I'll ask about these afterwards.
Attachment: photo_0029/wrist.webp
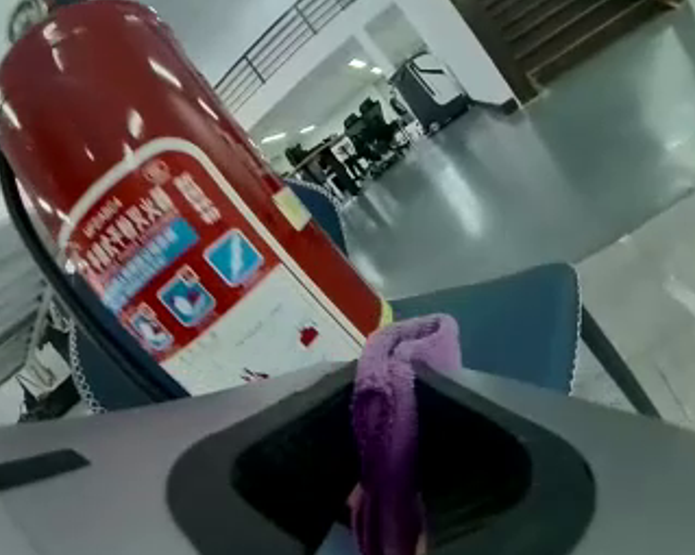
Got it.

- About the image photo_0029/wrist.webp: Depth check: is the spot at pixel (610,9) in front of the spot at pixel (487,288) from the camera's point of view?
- no
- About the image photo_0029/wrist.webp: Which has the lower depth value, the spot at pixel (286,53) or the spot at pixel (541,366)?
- the spot at pixel (541,366)
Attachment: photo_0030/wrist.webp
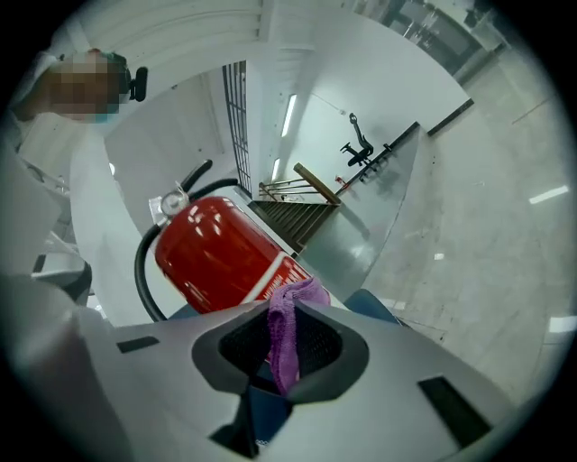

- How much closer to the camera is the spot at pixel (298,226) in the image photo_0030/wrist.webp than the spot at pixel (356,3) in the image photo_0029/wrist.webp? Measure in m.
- 1.42 meters
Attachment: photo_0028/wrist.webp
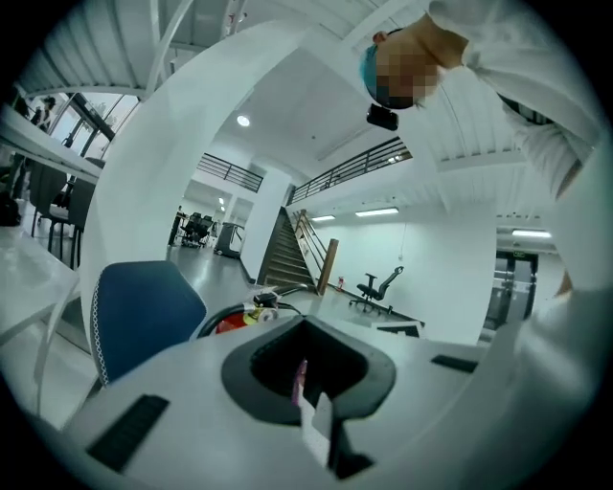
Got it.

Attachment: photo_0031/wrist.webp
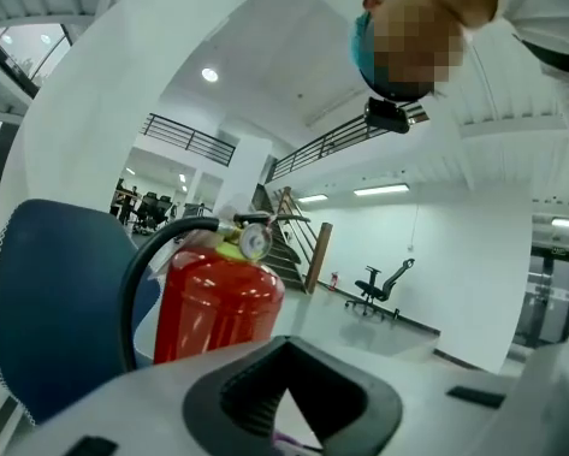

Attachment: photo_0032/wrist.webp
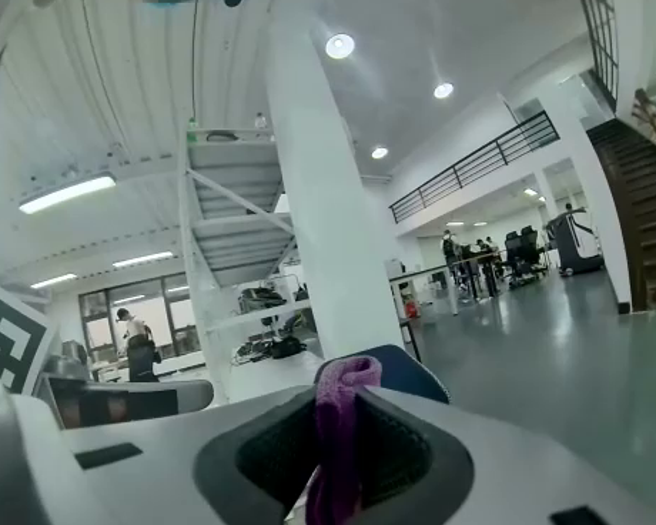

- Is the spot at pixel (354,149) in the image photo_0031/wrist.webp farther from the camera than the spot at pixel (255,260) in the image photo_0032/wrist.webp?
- yes
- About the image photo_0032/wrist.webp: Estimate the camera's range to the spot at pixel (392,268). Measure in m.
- around 2.41 meters
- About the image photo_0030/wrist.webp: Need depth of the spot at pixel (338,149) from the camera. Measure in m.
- around 2.79 meters
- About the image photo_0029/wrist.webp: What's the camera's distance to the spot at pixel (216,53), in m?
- around 5.26 meters
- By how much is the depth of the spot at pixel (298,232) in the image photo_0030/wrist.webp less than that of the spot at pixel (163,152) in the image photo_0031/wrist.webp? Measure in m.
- 1.92 meters
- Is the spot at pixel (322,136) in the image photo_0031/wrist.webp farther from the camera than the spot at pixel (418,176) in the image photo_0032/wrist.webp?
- no
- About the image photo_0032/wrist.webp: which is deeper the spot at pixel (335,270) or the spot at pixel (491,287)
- the spot at pixel (491,287)
